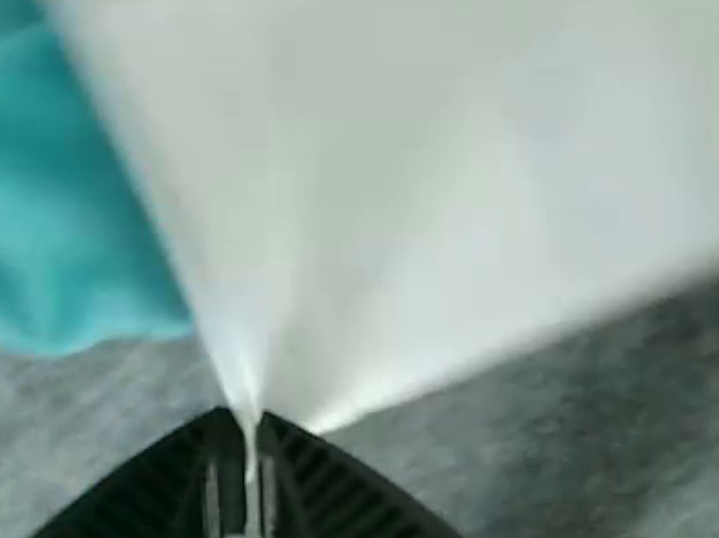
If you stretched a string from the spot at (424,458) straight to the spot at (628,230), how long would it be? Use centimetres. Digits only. 7.4
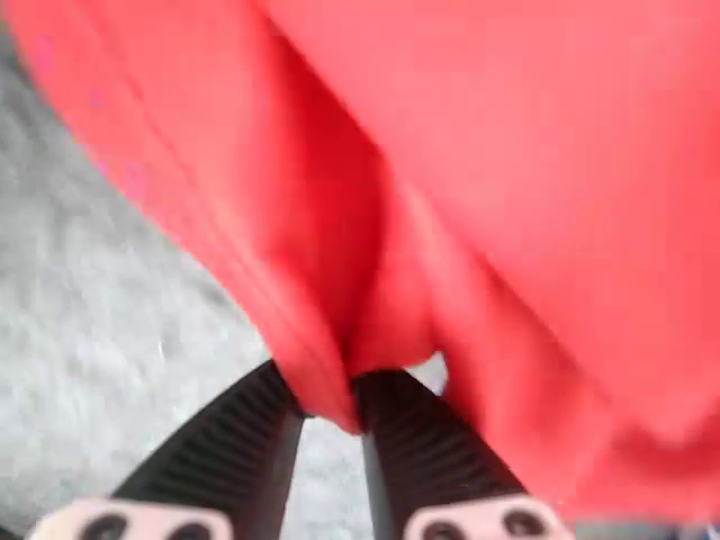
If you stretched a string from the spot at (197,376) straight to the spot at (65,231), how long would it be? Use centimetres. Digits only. 5.8
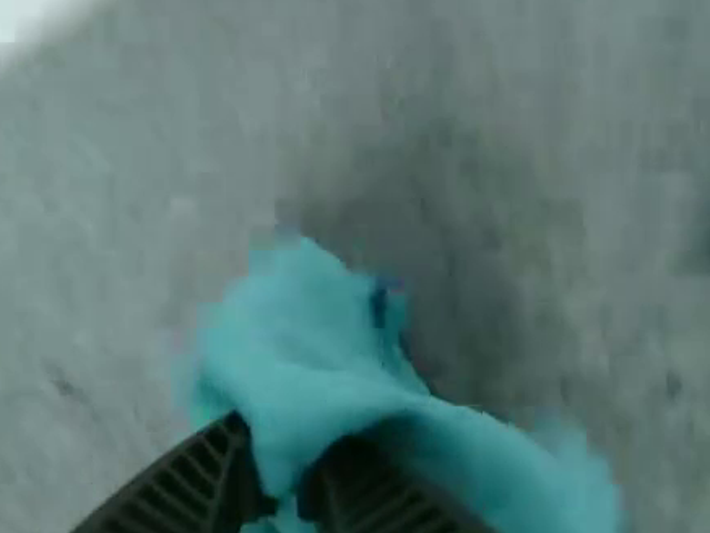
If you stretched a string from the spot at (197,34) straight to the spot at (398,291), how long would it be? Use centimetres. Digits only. 17.2
